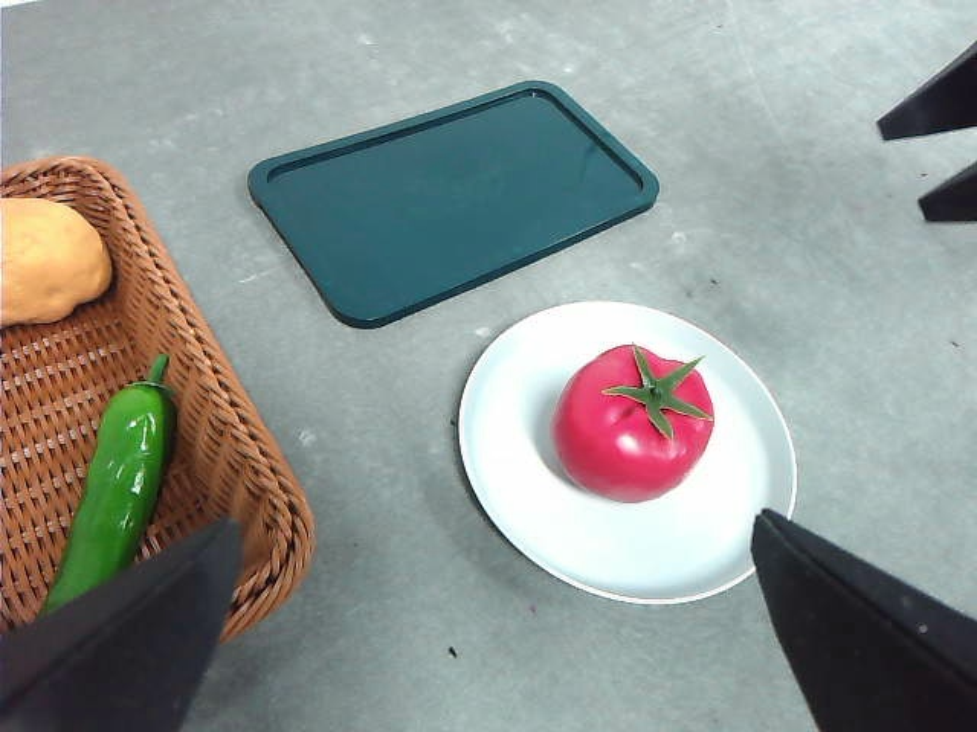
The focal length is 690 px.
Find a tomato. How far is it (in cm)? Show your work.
Location: (635, 423)
Opposite edges: (559, 404), (706, 446)
Span in the image = sqrt((706 - 559)**2 + (446 - 404)**2) = 153 px
Real span ~ 7.4 cm
Distance from the camera = focal length * real span / span in the image = 690 * 7.4 / 153 = 33.4 cm
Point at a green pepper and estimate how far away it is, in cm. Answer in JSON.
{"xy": [119, 481], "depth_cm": 30.9}
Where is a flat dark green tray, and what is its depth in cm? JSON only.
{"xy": [449, 200], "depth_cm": 49.2}
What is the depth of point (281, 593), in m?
0.27
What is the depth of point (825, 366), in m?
0.45
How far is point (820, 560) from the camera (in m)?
0.10
